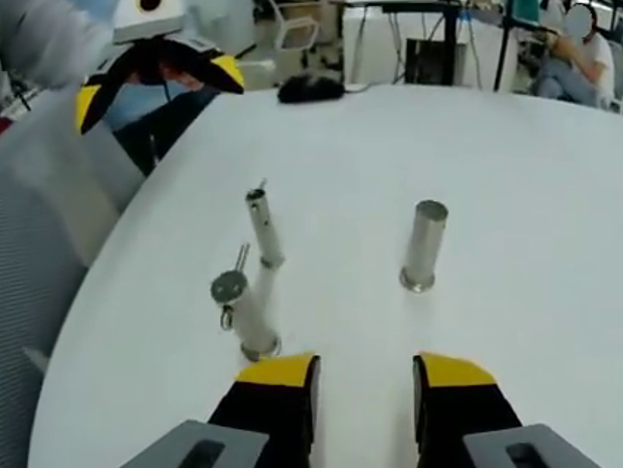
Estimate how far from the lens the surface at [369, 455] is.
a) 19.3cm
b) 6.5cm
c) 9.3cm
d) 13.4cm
d)

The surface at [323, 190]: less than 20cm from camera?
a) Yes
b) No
b)

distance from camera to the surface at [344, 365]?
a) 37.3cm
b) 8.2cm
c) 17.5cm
c)

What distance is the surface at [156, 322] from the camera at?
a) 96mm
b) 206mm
b)

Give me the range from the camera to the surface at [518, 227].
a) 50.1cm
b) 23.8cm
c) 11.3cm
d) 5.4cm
b)

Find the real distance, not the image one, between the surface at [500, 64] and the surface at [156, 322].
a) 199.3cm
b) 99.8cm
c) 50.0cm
a)

